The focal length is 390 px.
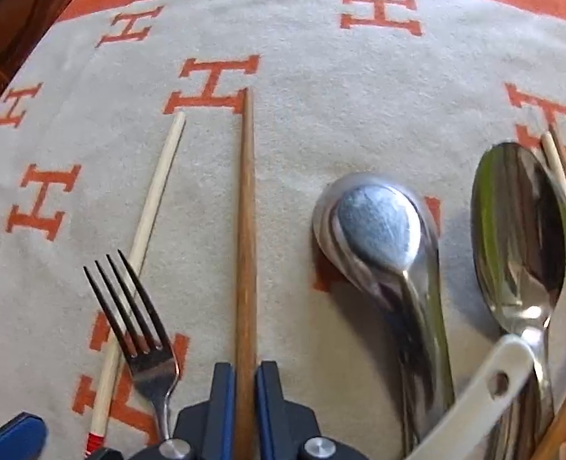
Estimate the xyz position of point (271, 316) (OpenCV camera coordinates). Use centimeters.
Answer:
(-0.4, 3.1, 13.4)

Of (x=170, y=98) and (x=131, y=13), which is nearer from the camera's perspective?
(x=170, y=98)

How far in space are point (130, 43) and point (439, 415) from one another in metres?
0.271

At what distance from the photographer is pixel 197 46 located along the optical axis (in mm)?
209

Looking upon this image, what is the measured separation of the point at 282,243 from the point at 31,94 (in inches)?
9.24

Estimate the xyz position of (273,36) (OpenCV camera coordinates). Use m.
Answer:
(-0.003, -0.112, 0.201)

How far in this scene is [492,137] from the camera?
5.93 inches

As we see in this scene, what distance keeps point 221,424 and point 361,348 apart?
2.31 inches

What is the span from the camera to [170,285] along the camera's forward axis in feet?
0.477

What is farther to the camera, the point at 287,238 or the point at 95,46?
the point at 95,46

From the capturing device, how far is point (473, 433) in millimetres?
86

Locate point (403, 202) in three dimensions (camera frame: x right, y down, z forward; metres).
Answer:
(0.040, -0.010, 0.124)

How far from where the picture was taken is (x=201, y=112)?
18.3 centimetres

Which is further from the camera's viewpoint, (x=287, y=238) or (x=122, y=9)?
(x=122, y=9)

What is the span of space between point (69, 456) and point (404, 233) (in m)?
0.155

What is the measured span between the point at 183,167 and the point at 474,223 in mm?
123

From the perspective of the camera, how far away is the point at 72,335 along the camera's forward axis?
0.470 ft

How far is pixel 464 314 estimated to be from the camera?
4.83 inches

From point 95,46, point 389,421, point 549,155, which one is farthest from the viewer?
point 95,46

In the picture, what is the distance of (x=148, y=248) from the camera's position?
154 millimetres

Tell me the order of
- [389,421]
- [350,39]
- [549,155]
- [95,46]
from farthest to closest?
[95,46] → [350,39] → [549,155] → [389,421]

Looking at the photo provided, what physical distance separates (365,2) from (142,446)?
0.259 metres

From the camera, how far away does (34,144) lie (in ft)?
0.670
